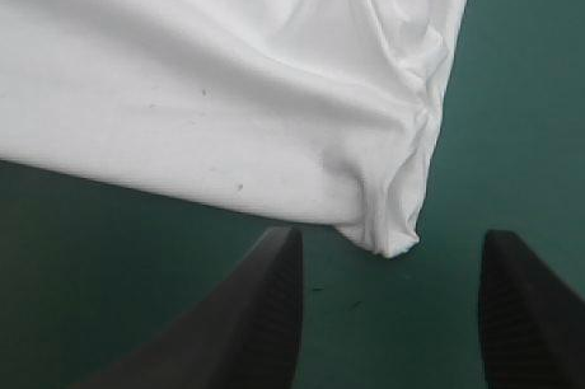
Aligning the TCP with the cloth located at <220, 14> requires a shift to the left.
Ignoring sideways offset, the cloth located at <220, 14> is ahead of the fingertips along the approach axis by 21.2 centimetres.
